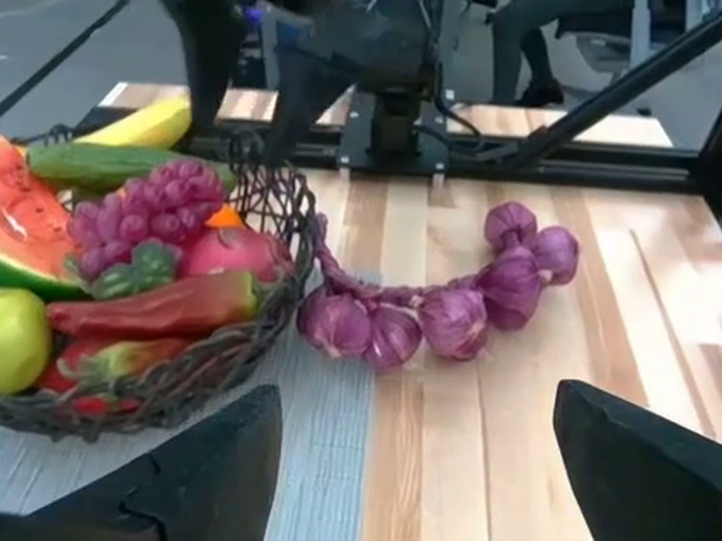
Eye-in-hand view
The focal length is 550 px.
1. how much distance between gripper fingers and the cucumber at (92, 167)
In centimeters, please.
38.3 cm
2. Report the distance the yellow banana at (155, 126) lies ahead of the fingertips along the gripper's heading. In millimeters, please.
393 mm
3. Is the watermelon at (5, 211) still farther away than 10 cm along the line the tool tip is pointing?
Yes
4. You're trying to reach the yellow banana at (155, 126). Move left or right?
Left
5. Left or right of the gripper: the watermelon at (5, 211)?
Left
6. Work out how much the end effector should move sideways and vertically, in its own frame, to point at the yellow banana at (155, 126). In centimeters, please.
19.2 cm left and 4.4 cm up
